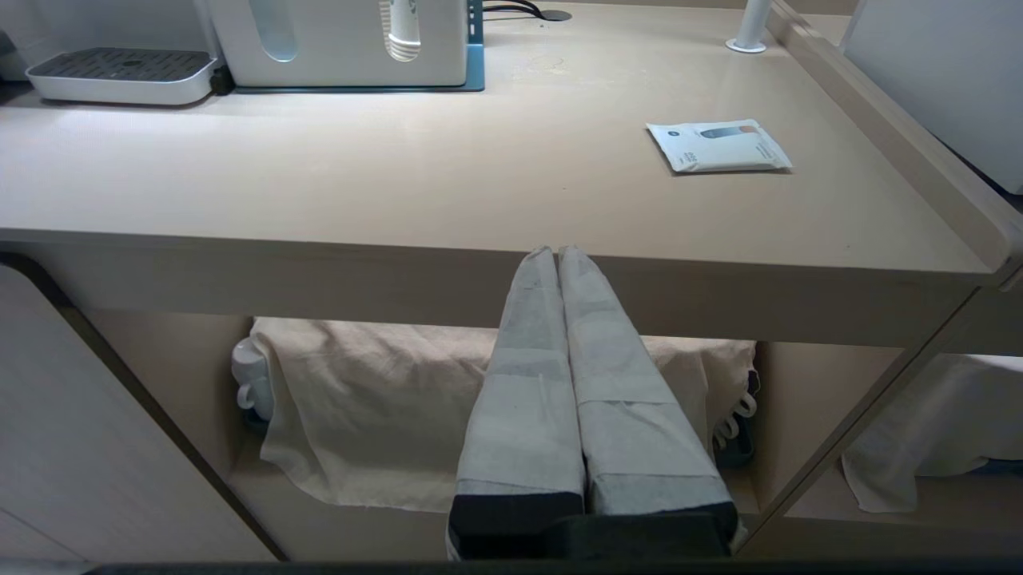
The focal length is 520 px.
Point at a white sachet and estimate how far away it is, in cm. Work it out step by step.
Location: (722, 146)
Edge pixels: (662, 149), (777, 143)
Apparent span = sqrt((777 - 662)^2 + (149 - 143)^2) = 115 px
Actual span: about 12.0 cm
Depth = focal length * actual span / apparent span = 520 * 12.0 / 115 = 54.3 cm
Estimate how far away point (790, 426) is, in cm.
69.8
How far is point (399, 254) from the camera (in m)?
0.42
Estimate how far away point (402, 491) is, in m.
0.78
